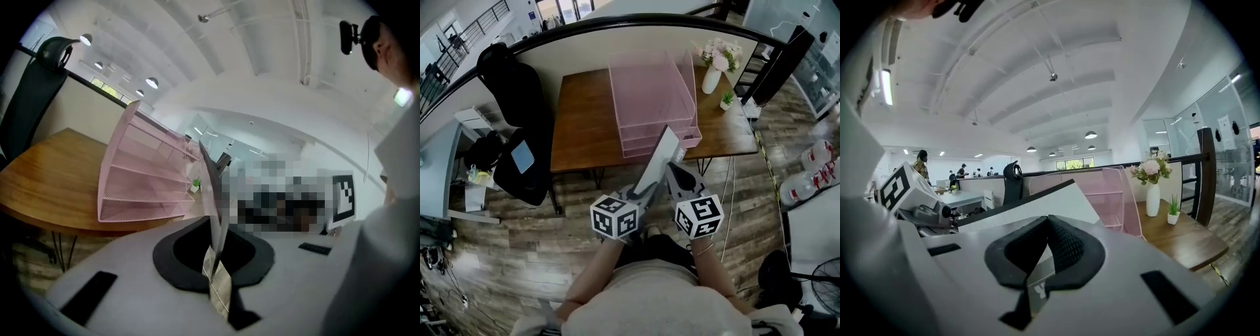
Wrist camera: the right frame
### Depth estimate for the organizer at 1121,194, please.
I'd estimate 0.2 meters.

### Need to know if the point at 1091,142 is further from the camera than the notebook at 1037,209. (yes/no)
Yes

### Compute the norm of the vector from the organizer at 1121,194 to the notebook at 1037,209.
Estimated: 0.2 meters.

